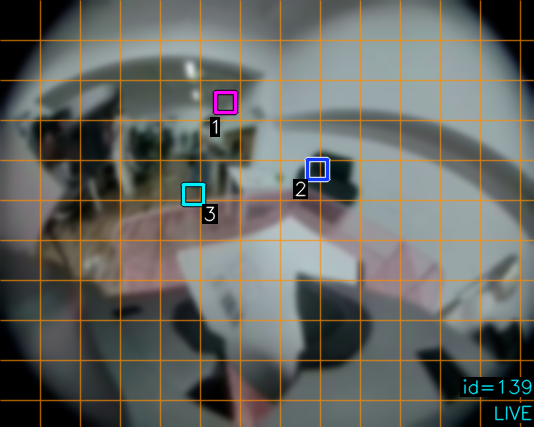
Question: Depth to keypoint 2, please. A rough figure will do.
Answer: In this image, the depth of keypoint 2 is roughly 1.0 m.

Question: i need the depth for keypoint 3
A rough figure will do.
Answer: Keypoint 3 sits 2.4 m from the camera.

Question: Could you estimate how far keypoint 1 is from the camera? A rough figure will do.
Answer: The camera is separated from keypoint 1 by 4.6 m.

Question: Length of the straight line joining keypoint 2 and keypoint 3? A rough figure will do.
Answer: Measured point to point, keypoint 2 and keypoint 3 are 2.4 m apart.

